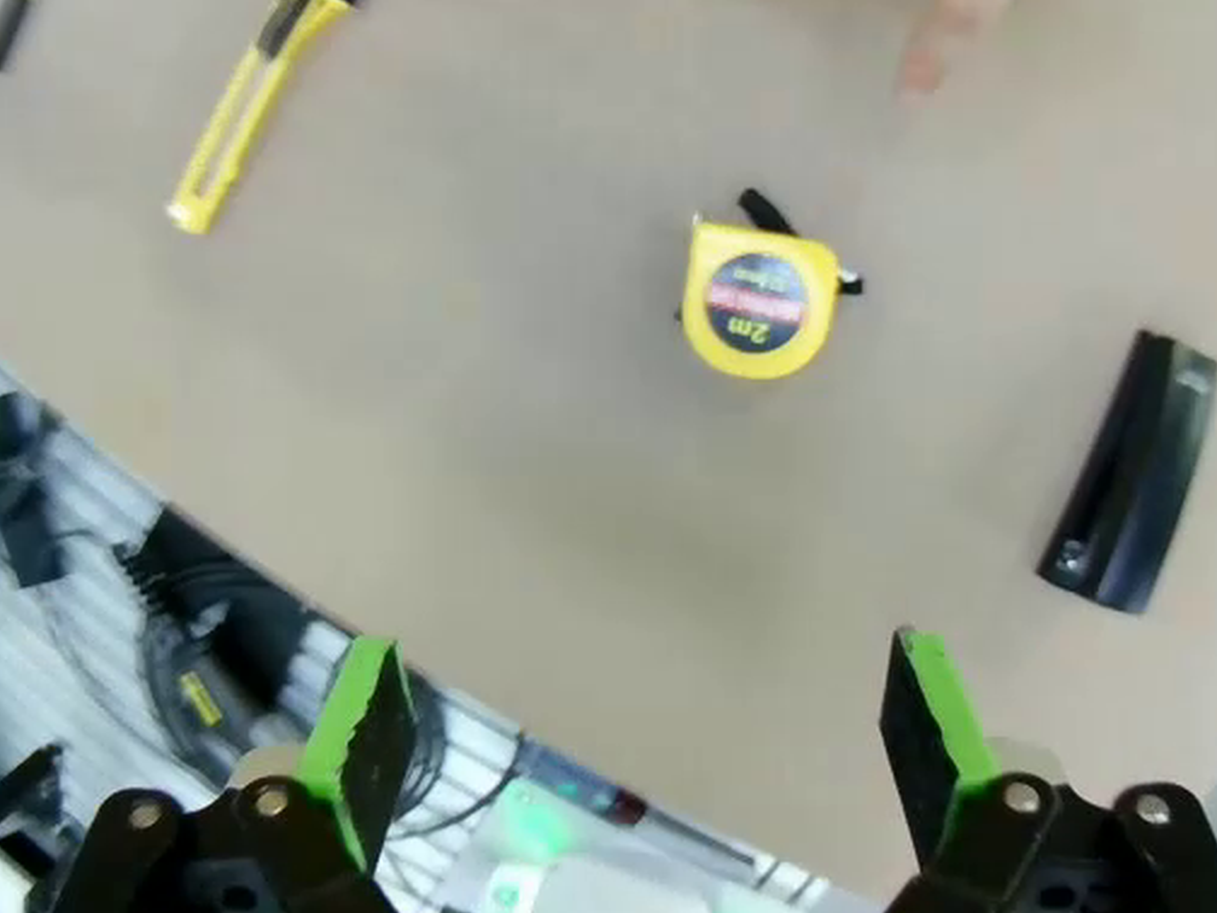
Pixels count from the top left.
Input: Ignore everything else; how wide is the tape measure at (x=766, y=286)? In cm, please.
Output: 6.4 cm
